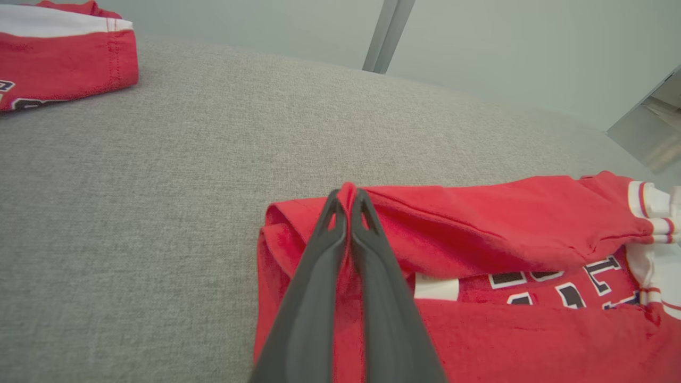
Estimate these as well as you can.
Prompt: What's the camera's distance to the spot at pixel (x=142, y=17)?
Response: About 47.2 cm.

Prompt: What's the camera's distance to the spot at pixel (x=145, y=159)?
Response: About 15.8 cm.

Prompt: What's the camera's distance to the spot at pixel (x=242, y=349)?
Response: About 11.3 cm.

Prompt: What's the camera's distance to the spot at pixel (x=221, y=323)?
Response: About 11.6 cm.

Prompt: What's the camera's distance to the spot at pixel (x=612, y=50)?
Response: About 66.1 cm.

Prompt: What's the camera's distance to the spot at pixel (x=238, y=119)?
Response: About 20.3 cm.

